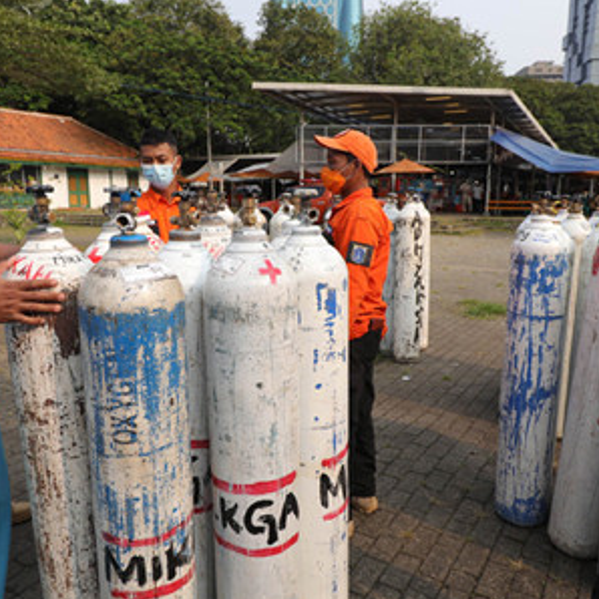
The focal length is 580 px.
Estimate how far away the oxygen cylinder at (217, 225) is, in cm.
275.8
